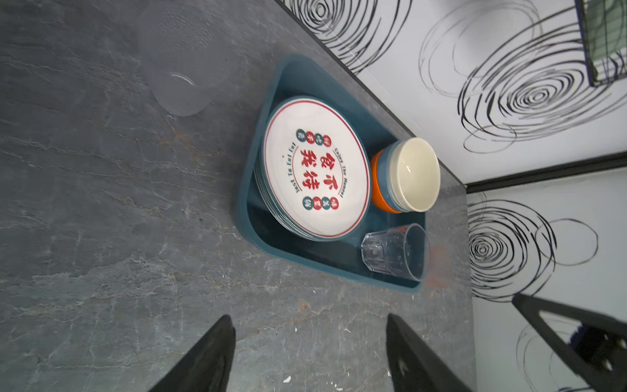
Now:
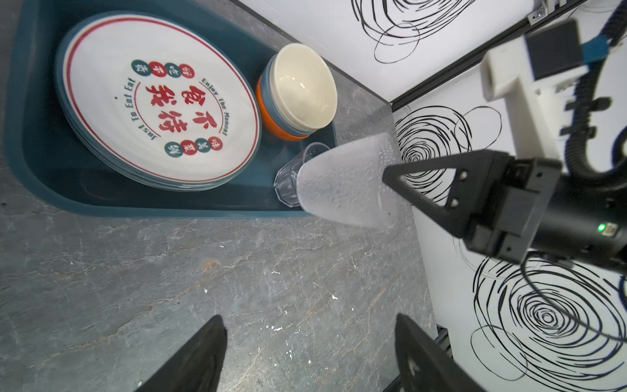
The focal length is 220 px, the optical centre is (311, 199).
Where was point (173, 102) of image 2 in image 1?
[314, 164]
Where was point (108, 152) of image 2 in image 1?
[276, 200]
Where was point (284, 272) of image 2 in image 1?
[353, 333]
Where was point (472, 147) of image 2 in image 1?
[556, 258]
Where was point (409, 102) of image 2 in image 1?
[486, 190]
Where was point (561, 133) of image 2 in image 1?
out of view
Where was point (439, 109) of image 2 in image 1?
[519, 207]
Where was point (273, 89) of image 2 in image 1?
[392, 170]
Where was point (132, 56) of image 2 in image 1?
[298, 126]
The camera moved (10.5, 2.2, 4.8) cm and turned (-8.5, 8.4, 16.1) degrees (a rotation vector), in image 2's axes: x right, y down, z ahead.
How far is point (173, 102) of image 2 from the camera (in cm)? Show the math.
In image 1: (314, 164)
Lens distortion: small
With the camera's turn undone = (314, 164) rotated by (8.5, -8.4, -16.1) degrees = (266, 134)
Shift in x = 266 - 173 = 93 px
Pixels from centre = 266 - 311 = -45 px
Depth = (focal length * move right - pixels from centre * move ahead) / shift = (220 * 10.5 - (-45) * 4.8) / 93 = (2310 - (-216)) / 93 = 2526 / 93 = 27.2 cm
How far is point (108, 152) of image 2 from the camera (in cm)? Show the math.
In image 1: (276, 200)
Lens distortion: small
With the camera's turn undone = (276, 200) rotated by (8.5, -8.4, -16.1) degrees = (239, 182)
Shift in x = 239 - 108 = 131 px
Pixels from centre = 239 - 311 = -72 px
Depth = (focal length * move right - pixels from centre * move ahead) / shift = (220 * 10.5 - (-72) * 4.8) / 131 = (2310 - (-345.6)) / 131 = 2655.6 / 131 = 20.3 cm
